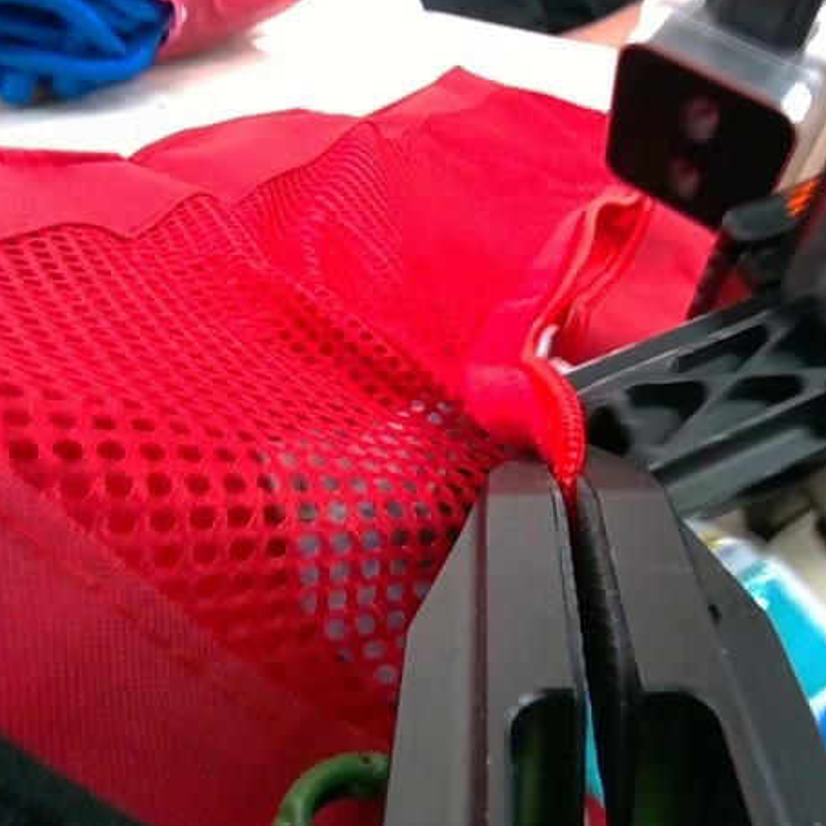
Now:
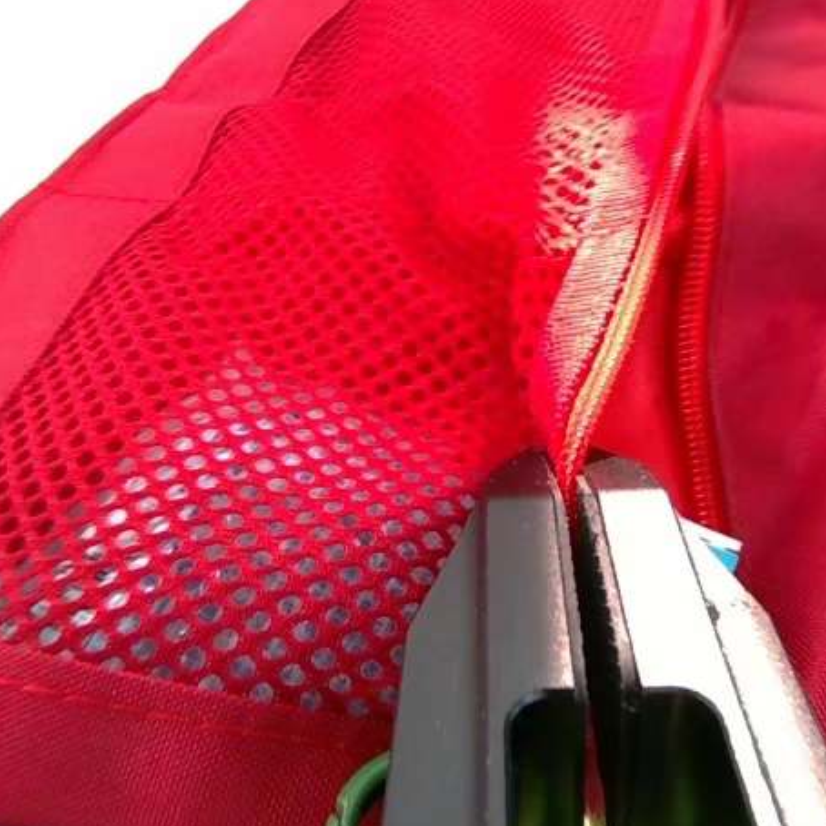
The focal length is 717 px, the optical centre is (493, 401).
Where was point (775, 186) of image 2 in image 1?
hidden
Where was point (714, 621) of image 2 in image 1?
on the gripper
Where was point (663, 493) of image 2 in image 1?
on the gripper
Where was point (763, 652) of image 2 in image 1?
on the gripper
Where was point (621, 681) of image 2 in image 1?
on the gripper
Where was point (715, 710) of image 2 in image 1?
on the gripper
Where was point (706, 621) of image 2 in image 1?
on the gripper
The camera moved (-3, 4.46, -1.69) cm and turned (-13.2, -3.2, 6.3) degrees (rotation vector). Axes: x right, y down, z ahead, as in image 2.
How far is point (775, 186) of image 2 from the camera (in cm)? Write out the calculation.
Same point in image 1: hidden, so can't triangulate
Depth by eye: about 13.7 cm
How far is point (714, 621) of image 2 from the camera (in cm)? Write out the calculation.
Same point in image 1: it moves with the camera, so can't triangulate
Depth by eye: about 6.2 cm
